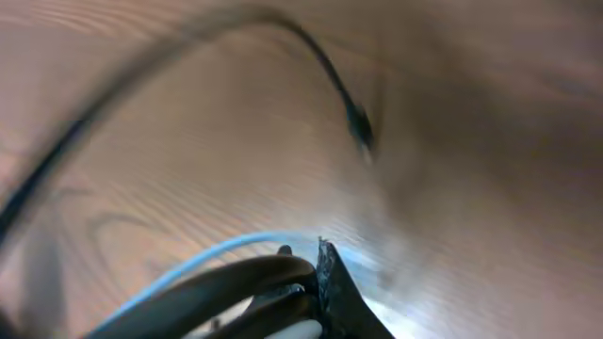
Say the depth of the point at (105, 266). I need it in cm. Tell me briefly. In camera coordinates, the point at (105, 266) has a depth of 30.7 centimeters.
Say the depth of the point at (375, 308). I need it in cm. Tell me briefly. In camera coordinates, the point at (375, 308) has a depth of 19.3 centimeters.
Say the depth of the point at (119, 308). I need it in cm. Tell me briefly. In camera coordinates, the point at (119, 308) has a depth of 28.9 centimeters.
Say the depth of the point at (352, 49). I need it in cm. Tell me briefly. In camera coordinates, the point at (352, 49) has a depth of 22.7 centimeters.
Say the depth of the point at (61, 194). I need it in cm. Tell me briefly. In camera coordinates, the point at (61, 194) has a depth of 36.0 centimeters.
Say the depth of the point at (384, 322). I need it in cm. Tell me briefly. In camera coordinates, the point at (384, 322) has a depth of 18.9 centimeters.
